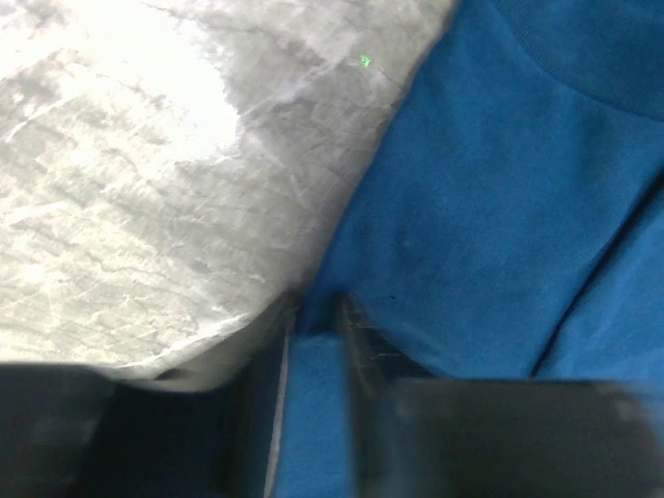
(1) From the spot at [472, 125], how far is the spot at [357, 214] (centimetres)?
Solution: 4.3 centimeters
(2) Please tell me the depth of the spot at [70, 168] as seen from the camera. Use centimetres.
Solution: 12.1 centimeters
(3) How far is the spot at [605, 254] to the spot at [467, 164] (centimetres)?
Solution: 6.4 centimeters
(4) Guess how far the spot at [605, 254] is from the lens. Use centimetres.
Solution: 14.2 centimeters
